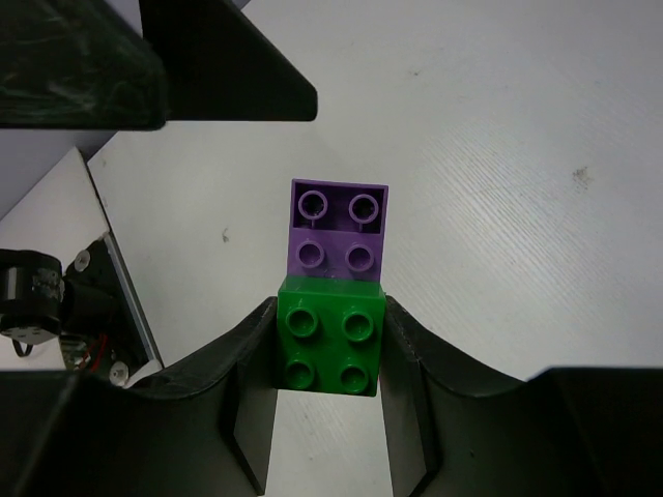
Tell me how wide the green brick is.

~1.2 inches

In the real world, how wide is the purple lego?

~1.2 inches

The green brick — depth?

~4.7 inches

